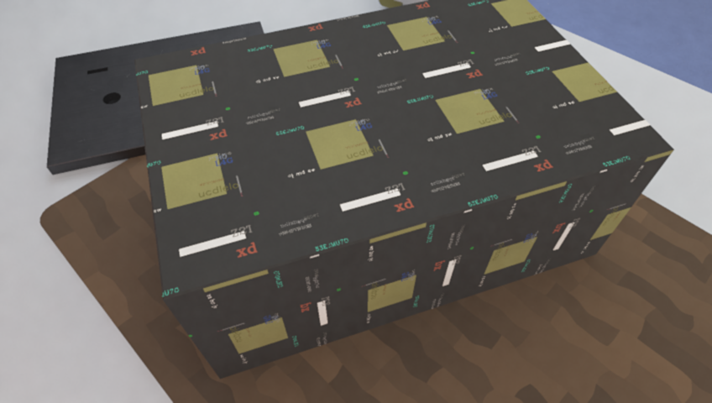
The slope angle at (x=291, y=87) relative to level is 0 degrees.
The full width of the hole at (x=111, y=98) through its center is 1.3 centimeters.
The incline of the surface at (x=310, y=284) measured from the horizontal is 90 degrees.
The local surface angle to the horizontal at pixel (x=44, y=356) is 0 degrees.
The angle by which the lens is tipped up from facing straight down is 37 degrees.
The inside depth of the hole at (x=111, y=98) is 0.7 centimeters.
